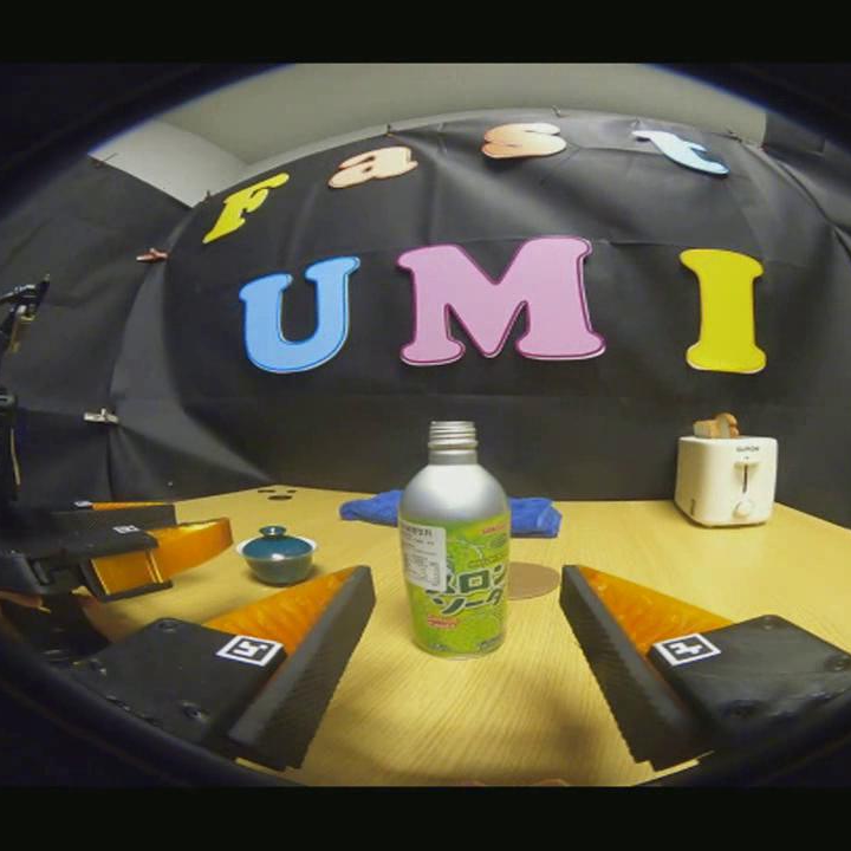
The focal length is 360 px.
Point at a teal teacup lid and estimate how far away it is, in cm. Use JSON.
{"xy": [268, 547], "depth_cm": 30.6}
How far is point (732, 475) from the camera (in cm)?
42.7
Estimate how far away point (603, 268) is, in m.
0.527
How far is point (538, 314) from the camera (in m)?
0.580
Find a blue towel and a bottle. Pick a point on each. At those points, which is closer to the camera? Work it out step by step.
Blue towel: at (537, 518), depth ~ 51.4 cm
Bottle: at (452, 510), depth ~ 18.6 cm
Compare the depths: 18.6 < 51.4
Answer: bottle
